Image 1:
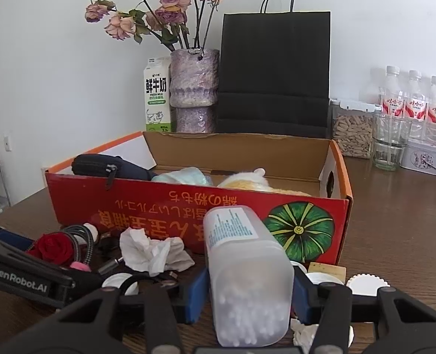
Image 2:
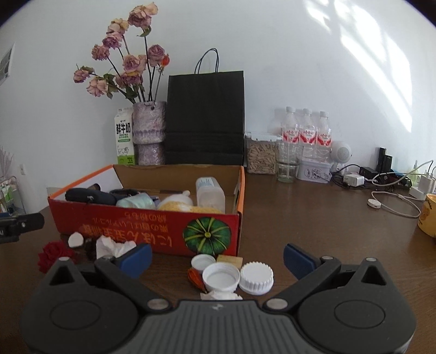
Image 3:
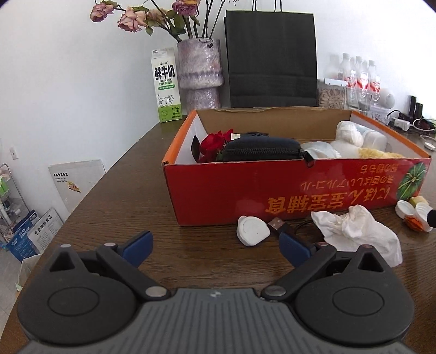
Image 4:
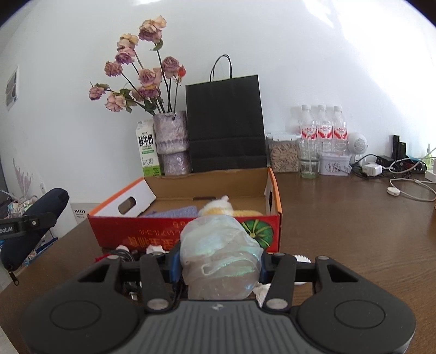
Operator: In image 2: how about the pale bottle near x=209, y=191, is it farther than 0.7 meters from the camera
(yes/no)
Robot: no
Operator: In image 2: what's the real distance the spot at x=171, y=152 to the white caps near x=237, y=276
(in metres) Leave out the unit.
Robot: 0.528
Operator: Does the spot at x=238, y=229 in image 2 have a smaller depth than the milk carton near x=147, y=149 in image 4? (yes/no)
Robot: yes
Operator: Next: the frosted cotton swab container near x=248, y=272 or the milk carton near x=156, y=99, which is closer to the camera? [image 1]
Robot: frosted cotton swab container
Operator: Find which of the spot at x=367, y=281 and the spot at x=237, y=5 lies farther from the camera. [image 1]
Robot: spot at x=237, y=5
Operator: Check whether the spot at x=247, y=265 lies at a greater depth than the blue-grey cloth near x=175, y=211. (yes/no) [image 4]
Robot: no
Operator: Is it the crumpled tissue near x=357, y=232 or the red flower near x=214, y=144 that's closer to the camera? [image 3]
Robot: crumpled tissue
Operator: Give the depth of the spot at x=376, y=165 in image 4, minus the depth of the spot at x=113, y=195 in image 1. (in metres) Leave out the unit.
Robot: 0.272
